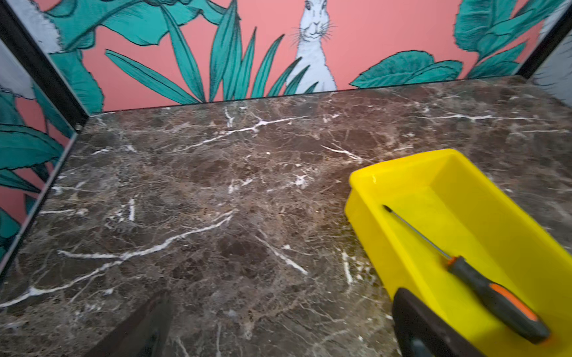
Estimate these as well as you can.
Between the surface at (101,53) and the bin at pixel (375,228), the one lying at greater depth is the surface at (101,53).
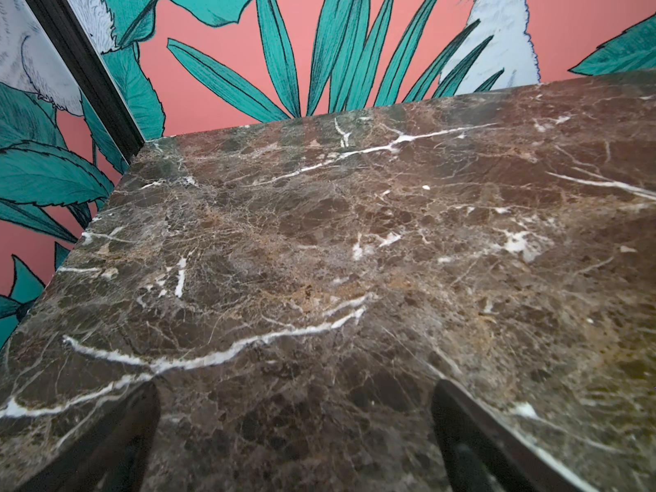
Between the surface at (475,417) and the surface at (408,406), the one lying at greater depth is the surface at (408,406).
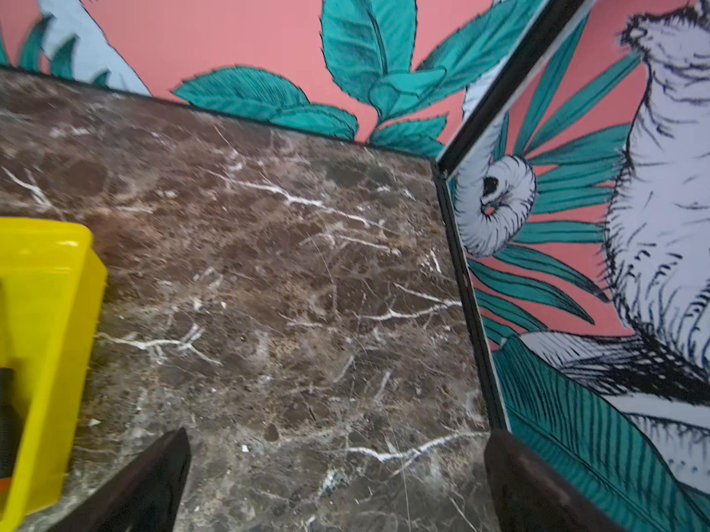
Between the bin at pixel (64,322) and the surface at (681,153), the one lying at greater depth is the surface at (681,153).
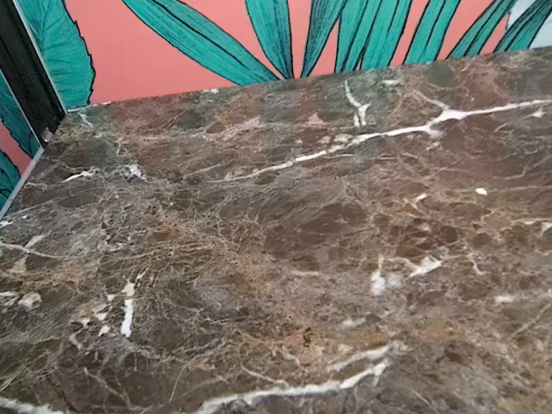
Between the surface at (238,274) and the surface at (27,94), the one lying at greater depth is the surface at (27,94).
